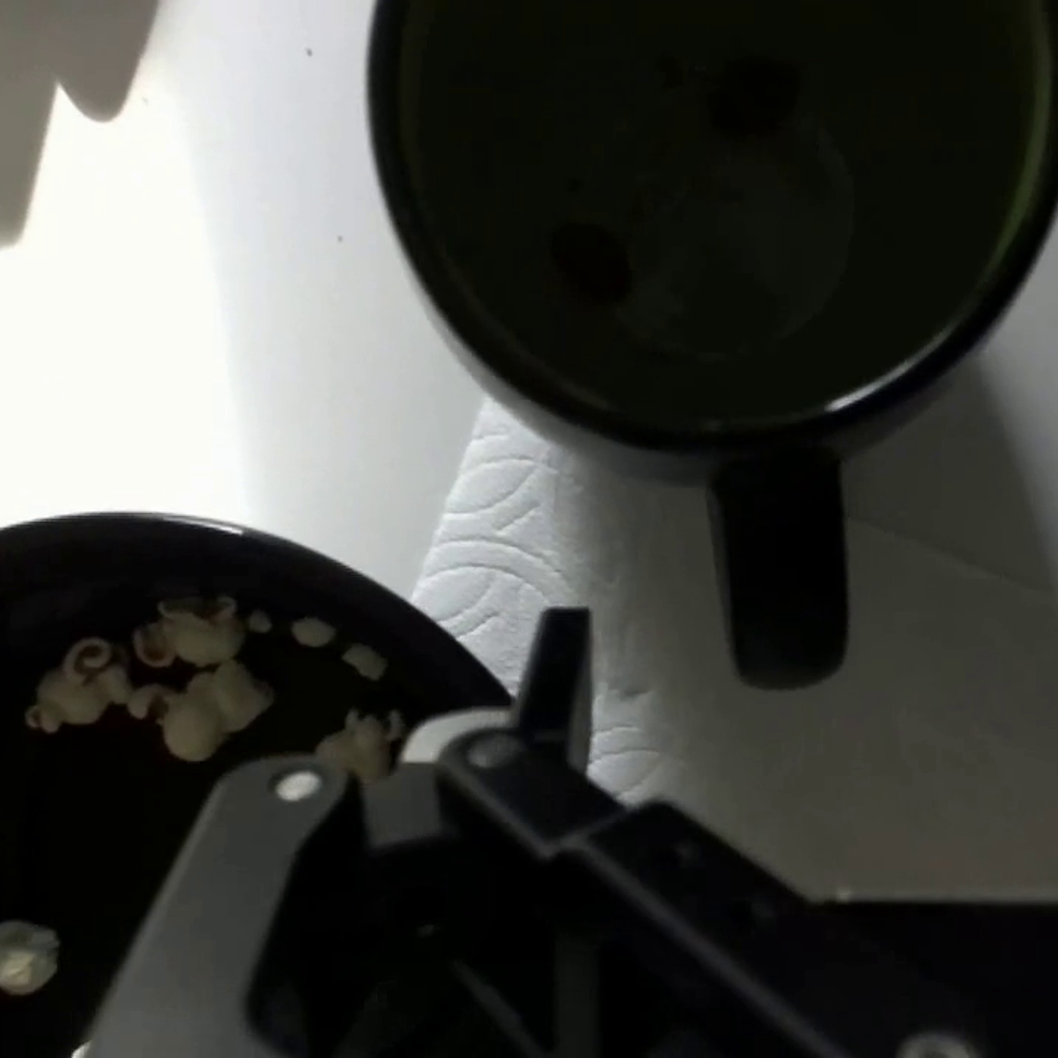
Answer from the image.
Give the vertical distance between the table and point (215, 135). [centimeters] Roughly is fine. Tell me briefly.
It's 0 centimetres up.
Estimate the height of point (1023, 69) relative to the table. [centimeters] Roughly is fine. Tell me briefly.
It's 10 centimetres up.
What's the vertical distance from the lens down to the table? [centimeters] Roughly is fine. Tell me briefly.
It's 25 centimetres up.
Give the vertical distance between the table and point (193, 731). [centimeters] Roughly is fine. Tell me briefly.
It's 2 centimetres up.
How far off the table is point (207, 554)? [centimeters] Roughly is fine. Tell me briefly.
Its height is 5 centimetres.
